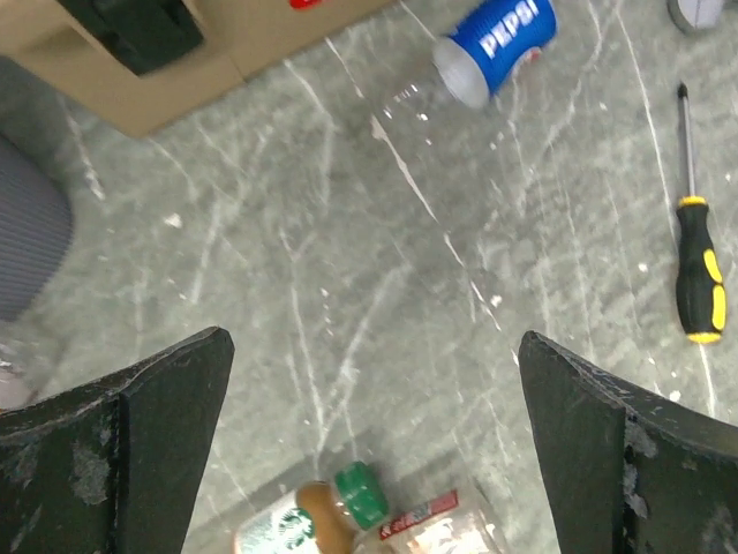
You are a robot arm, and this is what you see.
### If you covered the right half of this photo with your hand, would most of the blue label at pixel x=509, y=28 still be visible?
no

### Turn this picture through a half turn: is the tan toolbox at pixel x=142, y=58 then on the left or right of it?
right

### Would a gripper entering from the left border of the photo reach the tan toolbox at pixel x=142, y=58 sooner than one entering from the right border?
yes

